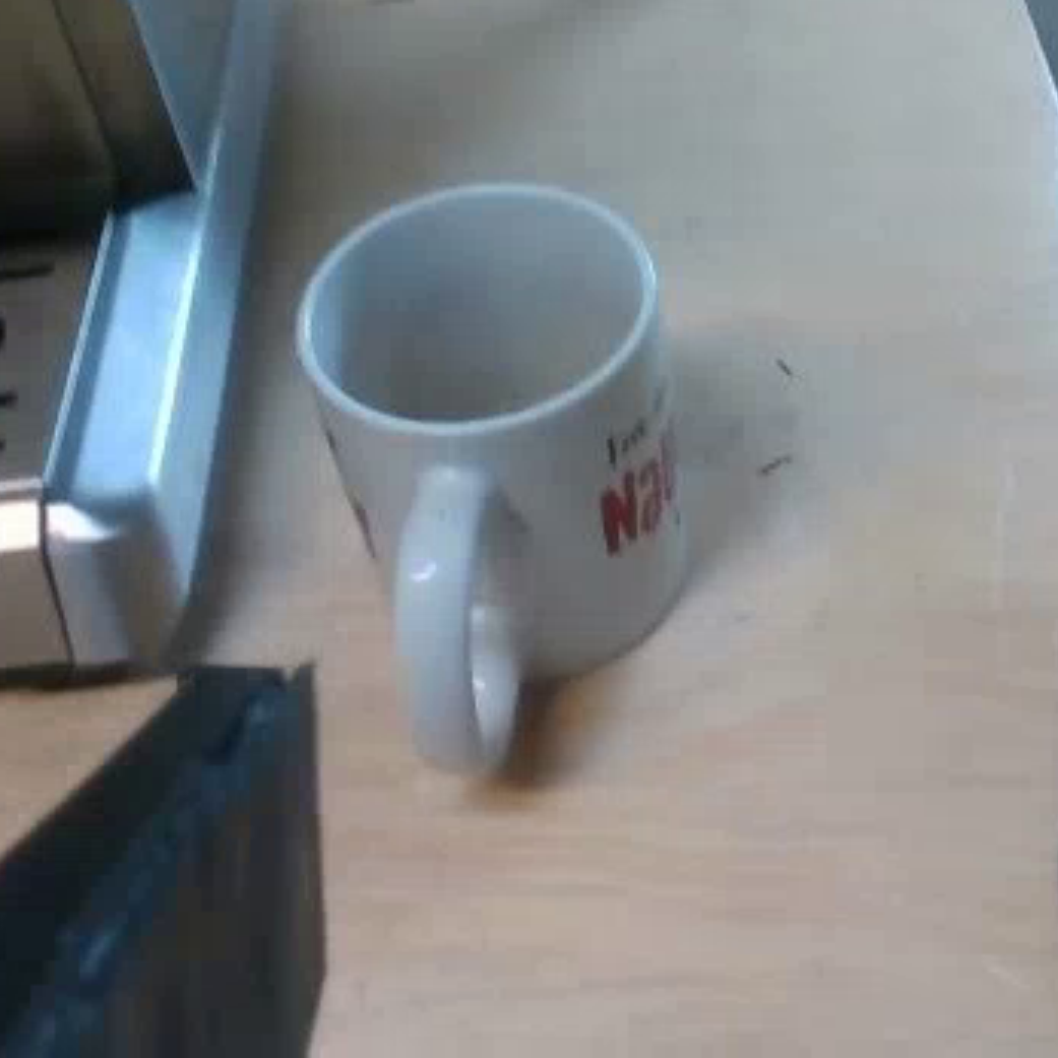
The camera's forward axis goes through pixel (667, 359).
<question>Where in 3D space is the white mug, relative to the camera? Use the camera axes x forward, y left, z up and give the answer in mm.</question>
<answer>(470, 47, 8)</answer>
<question>What is the camera-relative position of the mug handle, in mm, with the axes x forward, y left, z up?</question>
<answer>(386, 44, -58)</answer>
